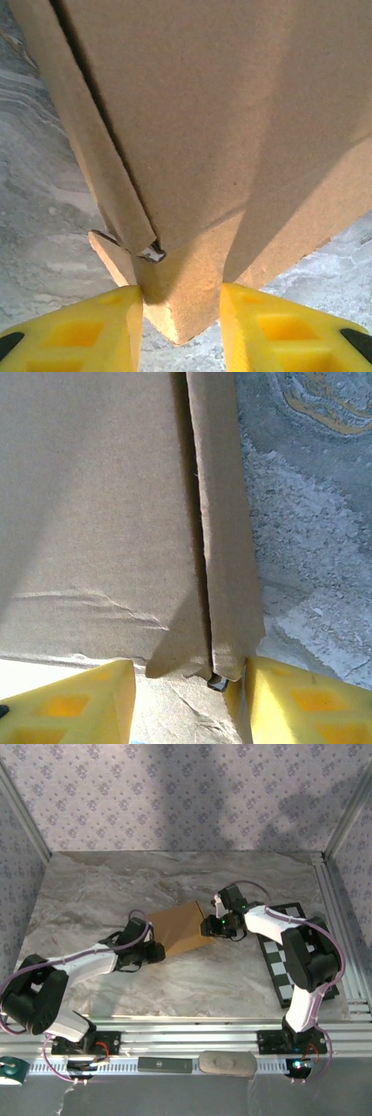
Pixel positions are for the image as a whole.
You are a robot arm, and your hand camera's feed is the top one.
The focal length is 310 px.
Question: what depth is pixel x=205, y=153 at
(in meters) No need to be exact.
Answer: 0.08 meters, roughly.

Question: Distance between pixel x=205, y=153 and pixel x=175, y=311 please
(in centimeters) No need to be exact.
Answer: roughly 5 centimeters

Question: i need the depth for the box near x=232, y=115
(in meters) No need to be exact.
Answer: The box near x=232, y=115 sits about 0.09 meters away.

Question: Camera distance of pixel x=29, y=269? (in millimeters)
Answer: Looks like 100 millimeters.

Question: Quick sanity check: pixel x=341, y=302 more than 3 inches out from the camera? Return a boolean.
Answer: true

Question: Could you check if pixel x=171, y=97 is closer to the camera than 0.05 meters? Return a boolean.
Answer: false

